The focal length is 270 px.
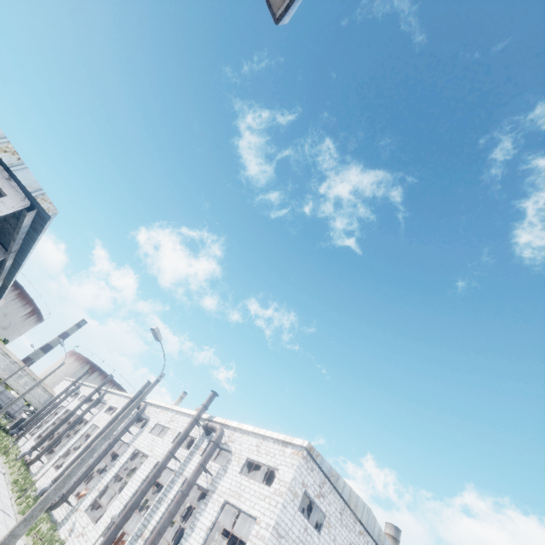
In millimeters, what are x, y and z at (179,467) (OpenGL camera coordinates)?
(-7095, -14806, -20734)

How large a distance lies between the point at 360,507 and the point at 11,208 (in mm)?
25994

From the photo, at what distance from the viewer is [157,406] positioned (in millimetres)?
29719

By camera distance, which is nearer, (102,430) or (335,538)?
(335,538)

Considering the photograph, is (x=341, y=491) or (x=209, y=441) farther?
(x=209, y=441)

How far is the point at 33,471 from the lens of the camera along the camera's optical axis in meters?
31.7

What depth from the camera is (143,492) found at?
18938 mm

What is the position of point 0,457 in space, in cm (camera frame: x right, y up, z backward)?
(-2735, -1862, -2739)

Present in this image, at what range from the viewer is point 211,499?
17078 mm

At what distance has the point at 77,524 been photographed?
830 inches

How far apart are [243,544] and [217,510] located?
21.3 metres

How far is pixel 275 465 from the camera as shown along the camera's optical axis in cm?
1681

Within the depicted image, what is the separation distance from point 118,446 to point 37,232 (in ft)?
93.8

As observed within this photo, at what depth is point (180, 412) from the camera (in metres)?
26.5

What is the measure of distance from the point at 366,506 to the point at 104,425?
29.6m

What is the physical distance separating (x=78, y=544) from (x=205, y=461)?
11.4 metres

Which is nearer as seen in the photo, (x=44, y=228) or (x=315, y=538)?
(x=44, y=228)

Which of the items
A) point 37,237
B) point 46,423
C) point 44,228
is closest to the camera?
point 44,228

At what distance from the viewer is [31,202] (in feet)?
27.9

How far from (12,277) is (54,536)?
55.1 feet

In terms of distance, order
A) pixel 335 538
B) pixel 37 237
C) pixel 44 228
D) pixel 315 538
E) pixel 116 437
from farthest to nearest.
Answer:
1. pixel 116 437
2. pixel 335 538
3. pixel 315 538
4. pixel 37 237
5. pixel 44 228

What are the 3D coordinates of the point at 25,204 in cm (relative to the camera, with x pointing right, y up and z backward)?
(-760, 208, -837)

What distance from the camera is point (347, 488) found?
18.7 m
